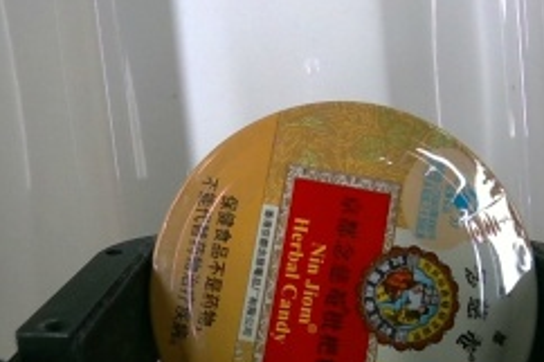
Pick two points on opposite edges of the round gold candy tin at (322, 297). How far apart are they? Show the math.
Physical size ~ 6.6 cm
Opposite edges: (151, 297), (533, 297)
Size in pixels = 533 - 151 = 382 px
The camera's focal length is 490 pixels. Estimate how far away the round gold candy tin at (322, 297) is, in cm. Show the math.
Distance from the camera = focal length * physical size / size in pixels = 490 * 6.6 / 382 = 8.5 cm
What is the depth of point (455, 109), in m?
0.184
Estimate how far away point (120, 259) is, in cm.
8.6
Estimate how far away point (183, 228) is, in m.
0.084
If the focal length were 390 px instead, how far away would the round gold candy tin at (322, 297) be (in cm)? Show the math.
Distance from the camera = focal length * physical size / size in pixels = 390 * 6.6 / 382 = 6.7 cm
